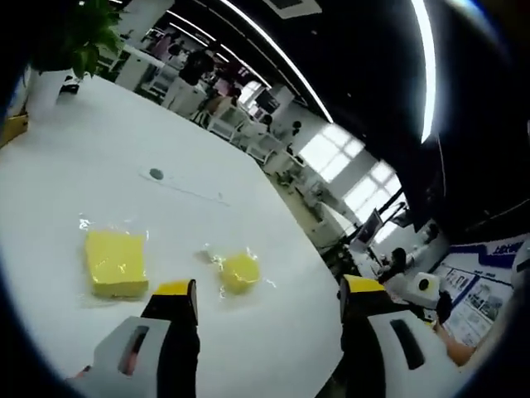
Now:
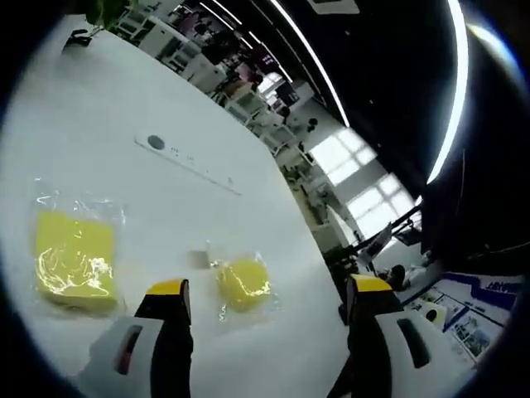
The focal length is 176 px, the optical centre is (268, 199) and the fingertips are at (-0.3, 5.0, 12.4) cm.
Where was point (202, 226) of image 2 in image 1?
[202, 233]
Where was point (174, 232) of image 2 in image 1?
[182, 239]
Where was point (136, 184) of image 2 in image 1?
[148, 208]
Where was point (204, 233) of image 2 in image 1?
[204, 238]
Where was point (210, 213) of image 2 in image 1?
[207, 223]
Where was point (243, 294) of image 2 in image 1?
[238, 282]
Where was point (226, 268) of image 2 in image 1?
[223, 261]
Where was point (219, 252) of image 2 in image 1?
[217, 250]
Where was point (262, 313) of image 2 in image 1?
[257, 295]
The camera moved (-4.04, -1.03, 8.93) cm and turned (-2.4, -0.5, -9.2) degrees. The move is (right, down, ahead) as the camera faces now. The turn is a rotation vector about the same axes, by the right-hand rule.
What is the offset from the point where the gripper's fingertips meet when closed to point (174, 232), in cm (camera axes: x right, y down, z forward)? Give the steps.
Same point in image 1: (182, 239)
Lens distortion: large, but it mostly cancels out here
With the camera's turn undone = (182, 239) rotated by (2.4, 0.5, 9.2) degrees = (180, 217)
Parallax in y = 217 - 232 = -15 px
Pixels from centre = 217 - 199 = 18 px
Depth = (focal length * move down - pixels from centre * move ahead) / parallax = (176 * (-1.03) - 18 * 8.93) / (-15) = (-181.28 - 160.74) / (-15) = -342.02 / (-15) = 22.8 cm
Right of the camera ≈ -13.7 cm
Down from the camera ≈ 4.8 cm
From the fingertips = (right, down, depth) - fingertips = (-13.7, 4.8, 22.8) - (-0.3, 5.0, 12.4) = (-13.4, -0.2, 10.4) cm
Between the fingers? no
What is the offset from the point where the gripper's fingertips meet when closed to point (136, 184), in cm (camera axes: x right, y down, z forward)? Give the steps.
Same point in image 1: (148, 208)
Lens distortion: too large to triangulate
Depth by eye ≈ 20.1 cm
Right of the camera ≈ -19.1 cm
Down from the camera ≈ -2.2 cm
From the fingertips = (right, down, depth) - fingertips = (-19.1, -2.2, 20.1) - (-0.3, 5.0, 12.4) = (-18.8, -7.2, 7.7) cm
Between the fingers? no
